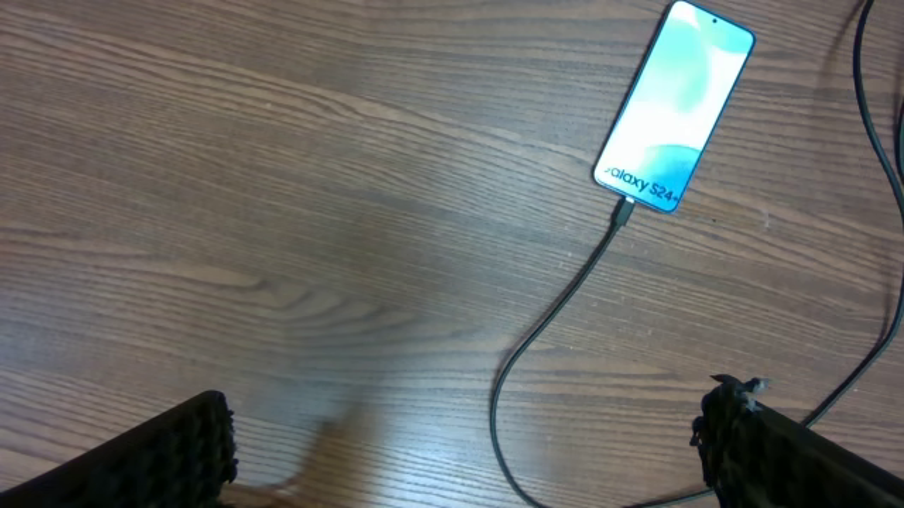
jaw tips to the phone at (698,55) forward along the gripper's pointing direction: 32.4 cm
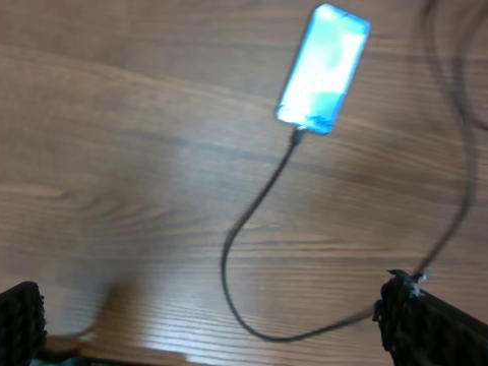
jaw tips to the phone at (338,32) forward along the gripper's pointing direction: 39.6 cm
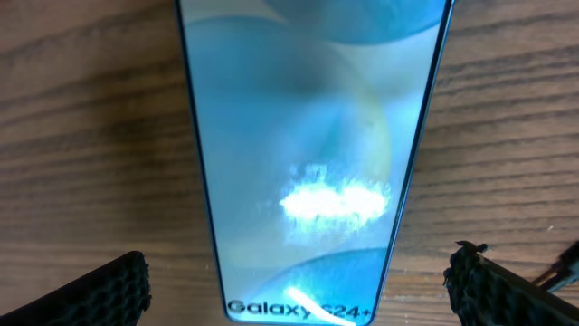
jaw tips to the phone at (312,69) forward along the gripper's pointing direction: 1.8 cm
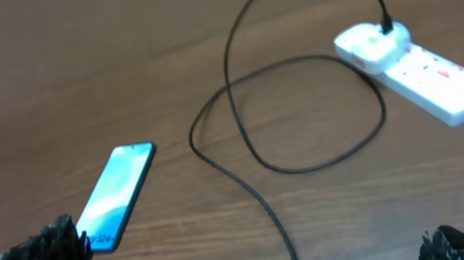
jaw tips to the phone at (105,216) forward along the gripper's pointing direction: 27.1 cm
